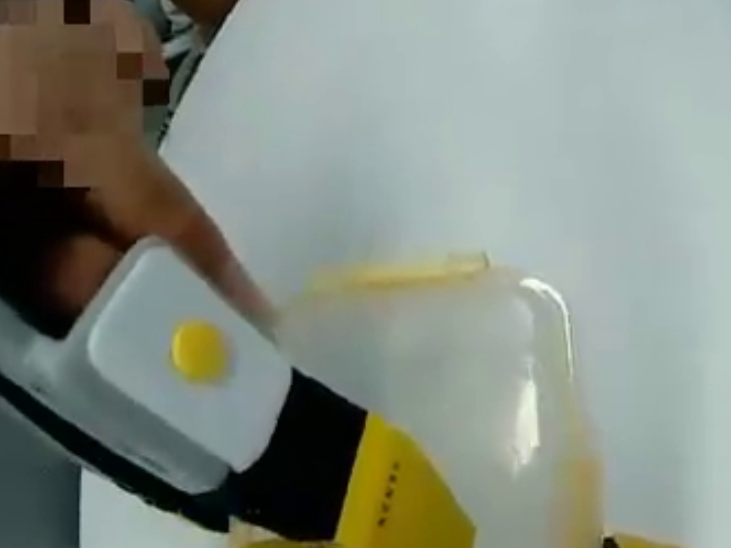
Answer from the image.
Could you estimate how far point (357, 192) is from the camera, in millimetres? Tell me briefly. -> Looking through the camera, point (357, 192) is about 273 millimetres away.
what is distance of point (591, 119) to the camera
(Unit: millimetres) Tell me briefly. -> From the lens, point (591, 119) is about 231 millimetres away.
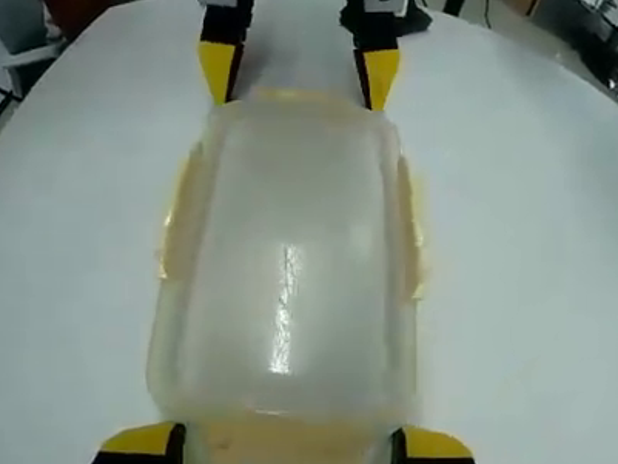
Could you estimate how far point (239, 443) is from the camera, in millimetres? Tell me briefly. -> Looking through the camera, point (239, 443) is about 107 millimetres away.
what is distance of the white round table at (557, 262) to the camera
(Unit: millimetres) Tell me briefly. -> From the lens, the white round table at (557, 262) is about 163 millimetres away.
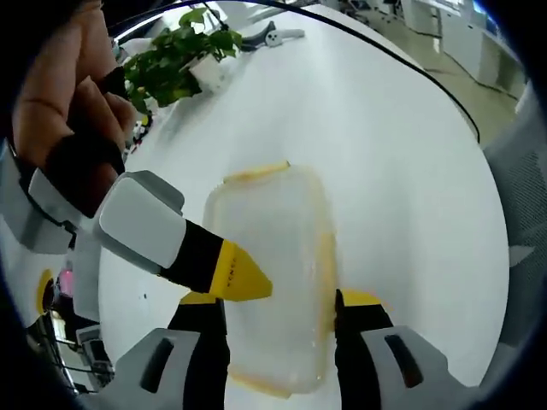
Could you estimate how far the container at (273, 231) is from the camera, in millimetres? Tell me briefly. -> Looking through the camera, the container at (273, 231) is about 204 millimetres away.
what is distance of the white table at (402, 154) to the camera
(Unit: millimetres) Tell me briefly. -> From the lens, the white table at (402, 154) is about 170 millimetres away.
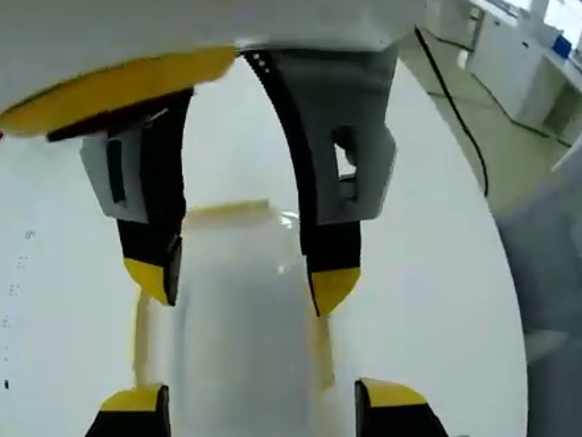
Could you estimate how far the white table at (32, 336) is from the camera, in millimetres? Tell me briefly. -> Looking through the camera, the white table at (32, 336) is about 191 millimetres away.
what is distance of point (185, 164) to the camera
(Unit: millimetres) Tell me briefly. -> From the lens, point (185, 164) is about 312 millimetres away.
